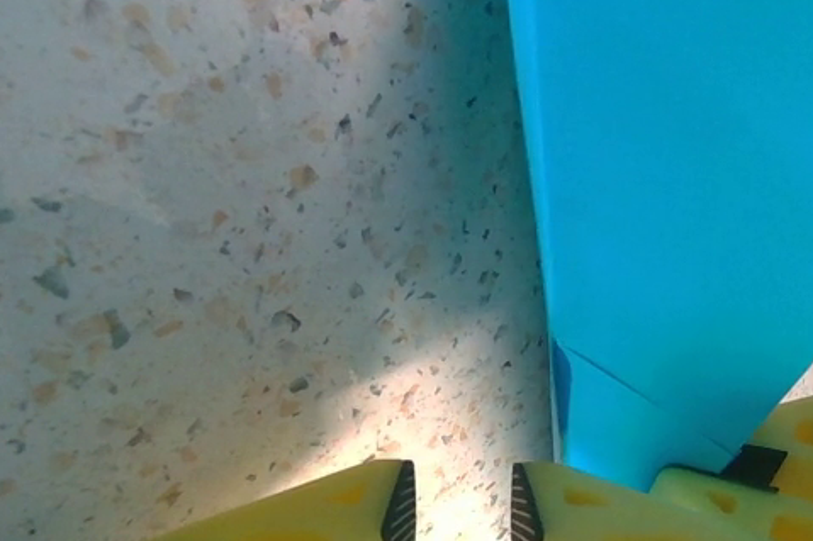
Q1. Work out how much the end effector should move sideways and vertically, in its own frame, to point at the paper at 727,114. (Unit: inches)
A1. Move the gripper 1.5 in right and 1.9 in up.

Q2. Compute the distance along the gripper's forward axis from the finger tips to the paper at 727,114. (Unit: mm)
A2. The paper at 727,114: 25 mm.

